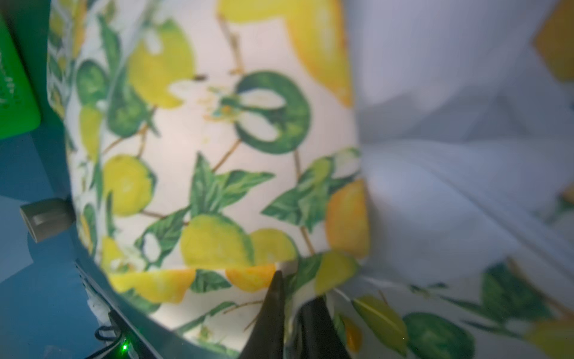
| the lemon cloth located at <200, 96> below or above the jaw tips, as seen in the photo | above |
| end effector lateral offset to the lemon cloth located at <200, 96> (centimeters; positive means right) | -2.6 |
